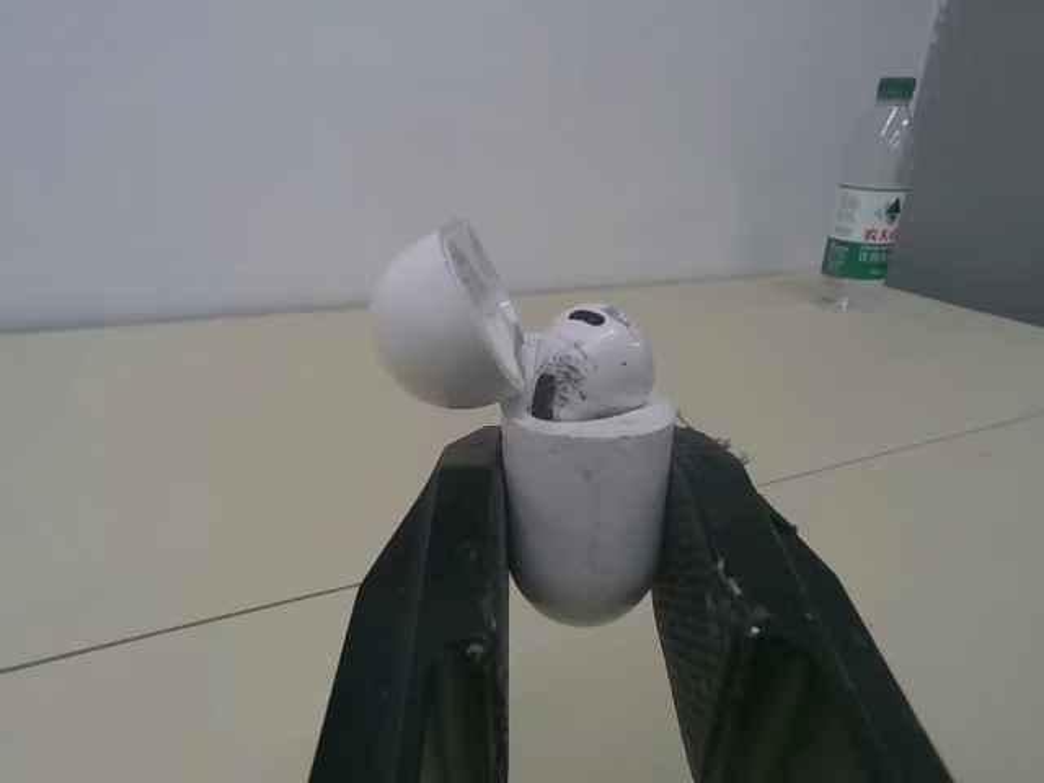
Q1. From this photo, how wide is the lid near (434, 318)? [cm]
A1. About 1.8 cm.

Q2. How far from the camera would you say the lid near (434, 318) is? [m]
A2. About 0.067 m.

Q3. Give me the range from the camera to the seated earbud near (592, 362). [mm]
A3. About 73 mm.

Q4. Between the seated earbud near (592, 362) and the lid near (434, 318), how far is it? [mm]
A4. About 19 mm.

